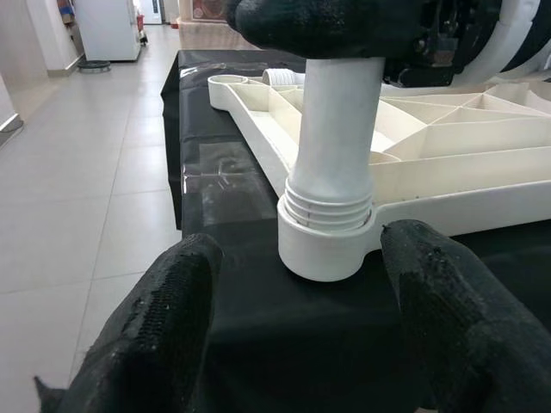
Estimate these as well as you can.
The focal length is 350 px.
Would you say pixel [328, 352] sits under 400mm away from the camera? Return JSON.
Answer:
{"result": true}
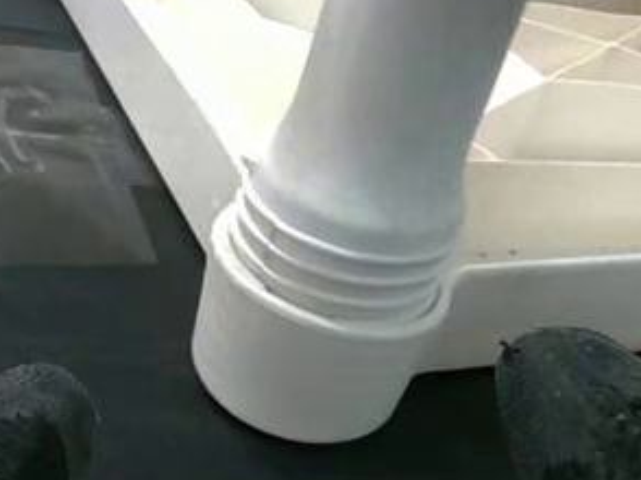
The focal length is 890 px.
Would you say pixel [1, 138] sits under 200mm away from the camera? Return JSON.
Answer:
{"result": false}
